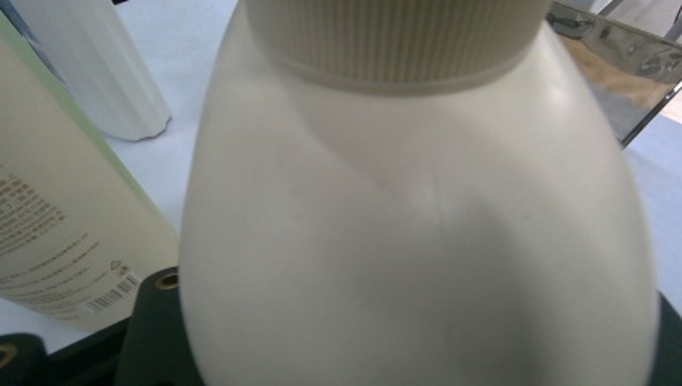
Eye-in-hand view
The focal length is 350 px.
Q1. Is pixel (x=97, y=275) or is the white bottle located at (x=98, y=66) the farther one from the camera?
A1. That's the white bottle located at (x=98, y=66).

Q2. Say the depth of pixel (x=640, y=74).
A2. Pixel (x=640, y=74) sits about 0.243 m away.

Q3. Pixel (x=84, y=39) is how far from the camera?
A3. That's 0.222 m.

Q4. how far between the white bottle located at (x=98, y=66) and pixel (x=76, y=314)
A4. The distance is about 0.162 m.

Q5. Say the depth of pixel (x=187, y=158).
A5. 0.277 m.

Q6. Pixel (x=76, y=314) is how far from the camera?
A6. It's 0.174 m away.

